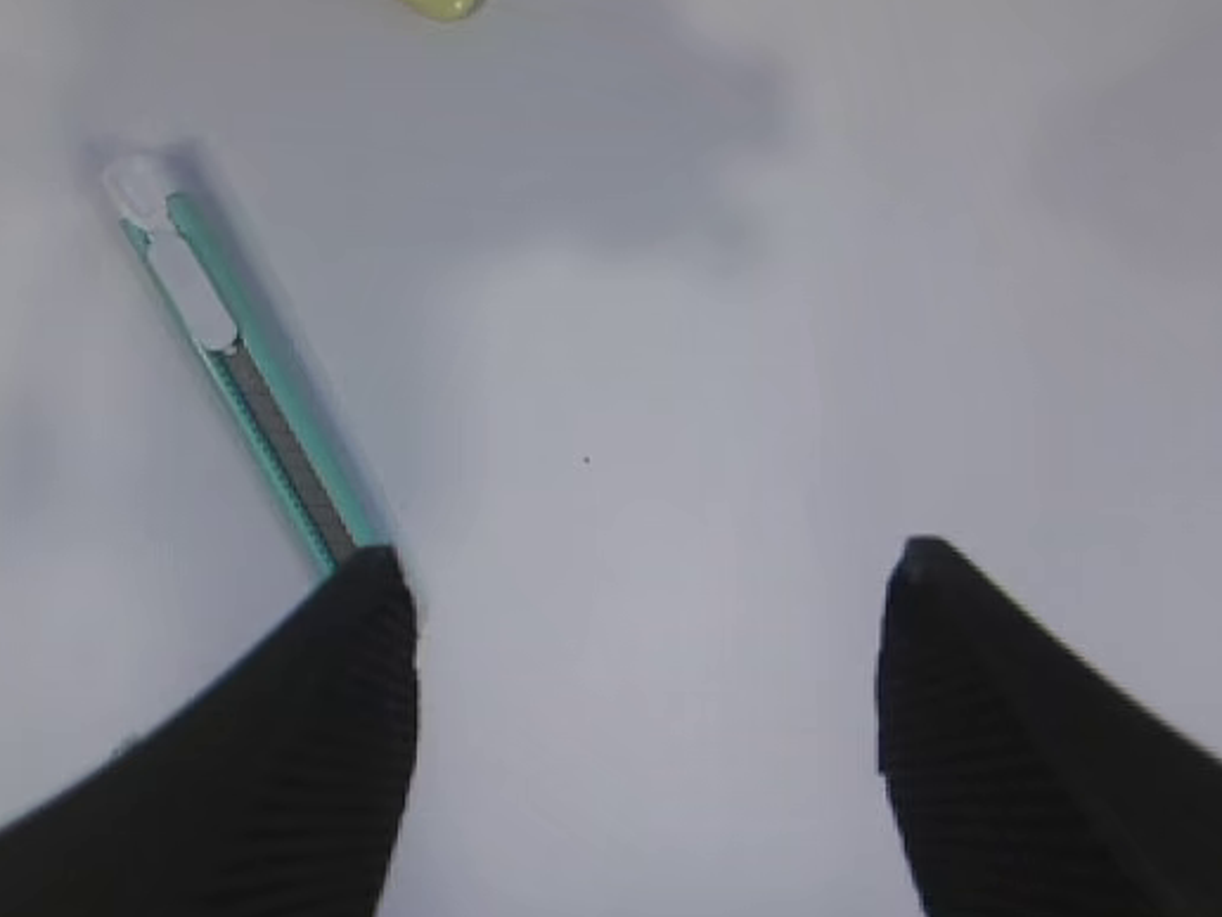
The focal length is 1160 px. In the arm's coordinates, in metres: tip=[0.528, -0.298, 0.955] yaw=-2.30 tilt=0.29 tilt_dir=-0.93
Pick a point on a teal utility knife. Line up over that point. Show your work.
Teal utility knife: pixel (193, 271)
Going straight down, the gripper lands at: (588, 340)
Error right in the image ~ -0.090 m
Error up in the image ~ 0.018 m
Image right, in the arm's axes = (cos(yaw), sin(yaw)) = (cos(-2.30), sin(-2.30)) = (-0.666, -0.746)
Image up, in the arm's axes = (-sin(yaw), cos(yaw)) = (0.746, -0.666)
Move = error right * image right + error up * image up = -0.090 * (-0.666, -0.746) + 0.018 * (0.746, -0.666) = (0.073, 0.055) m
Target = tip + move = (0.528, -0.298) + (0.073, 0.055) = (0.601, -0.243) m
Length of the move = sqrt(0.073**2 + 0.055**2) = 0.091 m
Already lined up (within 0.02 m)? 0.091 >= 0.02, so no
